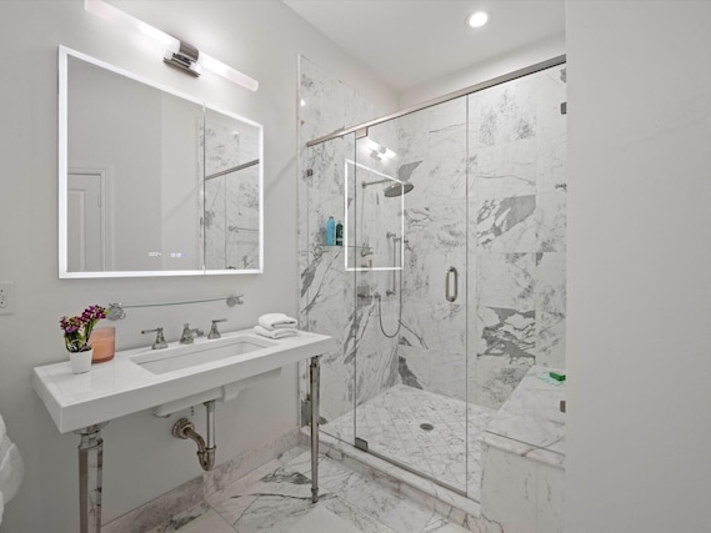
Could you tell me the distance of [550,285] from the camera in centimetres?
219

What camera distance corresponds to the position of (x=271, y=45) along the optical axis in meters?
2.06

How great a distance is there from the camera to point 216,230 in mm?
1804

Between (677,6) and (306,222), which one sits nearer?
(677,6)

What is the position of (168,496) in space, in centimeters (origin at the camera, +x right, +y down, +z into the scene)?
(-89, 109, 159)

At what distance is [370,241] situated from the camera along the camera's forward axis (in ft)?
7.27

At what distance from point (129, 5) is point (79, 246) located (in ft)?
3.56

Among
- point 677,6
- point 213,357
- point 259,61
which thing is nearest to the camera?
point 677,6

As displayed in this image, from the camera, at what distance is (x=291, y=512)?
1615mm

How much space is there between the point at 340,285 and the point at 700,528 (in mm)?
1885

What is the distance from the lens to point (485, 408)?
232cm

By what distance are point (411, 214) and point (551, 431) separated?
1.35 m

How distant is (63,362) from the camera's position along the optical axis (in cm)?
130

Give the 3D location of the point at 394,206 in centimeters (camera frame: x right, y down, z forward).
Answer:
(25, -39, 211)

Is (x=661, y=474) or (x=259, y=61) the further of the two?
(x=259, y=61)

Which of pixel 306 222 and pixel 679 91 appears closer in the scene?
pixel 679 91

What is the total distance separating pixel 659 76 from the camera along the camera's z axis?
0.81m

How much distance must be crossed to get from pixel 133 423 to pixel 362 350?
1331 mm

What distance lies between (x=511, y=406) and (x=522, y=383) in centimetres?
42

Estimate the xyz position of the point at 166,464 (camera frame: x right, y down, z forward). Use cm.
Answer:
(-90, 95, 160)

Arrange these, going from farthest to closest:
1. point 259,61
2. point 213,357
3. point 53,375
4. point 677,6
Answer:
point 259,61 → point 213,357 → point 53,375 → point 677,6

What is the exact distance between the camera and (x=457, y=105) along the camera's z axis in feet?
6.01

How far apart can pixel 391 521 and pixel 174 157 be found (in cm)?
204
